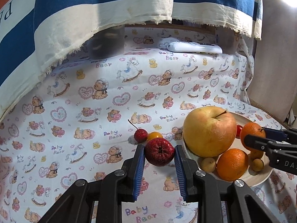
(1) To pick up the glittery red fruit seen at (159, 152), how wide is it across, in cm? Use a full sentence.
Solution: The estimated width of the glittery red fruit seen at (159, 152) is 2.7 cm.
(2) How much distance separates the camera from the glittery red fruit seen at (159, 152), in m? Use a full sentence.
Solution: Looking through the camera, the glittery red fruit seen at (159, 152) is about 0.112 m away.
